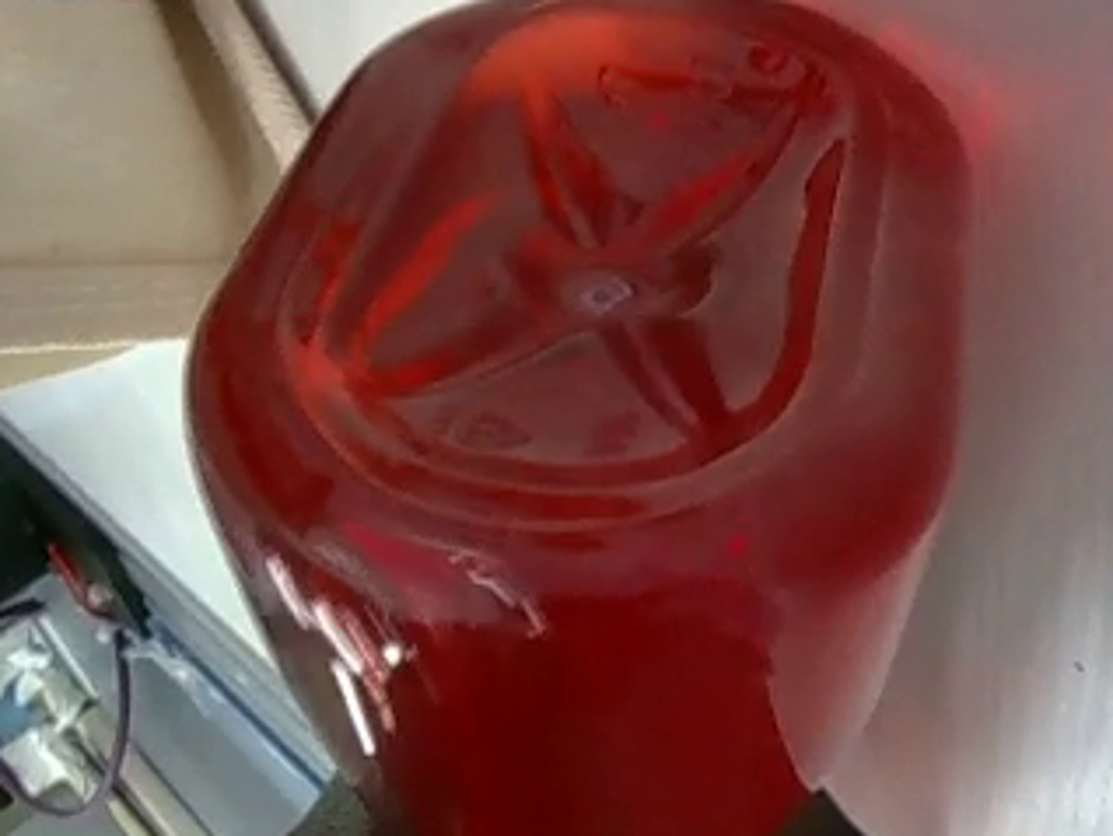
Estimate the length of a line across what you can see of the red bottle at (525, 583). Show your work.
True span: about 4.9 cm
Endpoints: (200, 477), (871, 697)
Apparent span = sqrt((871 - 200)^2 + (697 - 477)^2) = 706 px
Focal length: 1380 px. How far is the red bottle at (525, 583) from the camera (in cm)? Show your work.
Distance = focal length * true span / apparent span = 1380 * 4.9 / 706 = 9.6 cm
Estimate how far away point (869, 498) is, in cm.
8.9
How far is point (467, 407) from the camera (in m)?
0.091
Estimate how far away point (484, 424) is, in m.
0.090
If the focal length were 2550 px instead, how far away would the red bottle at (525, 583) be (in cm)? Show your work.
Distance = focal length * true span / apparent span = 2550 * 4.9 / 706 = 17.7 cm
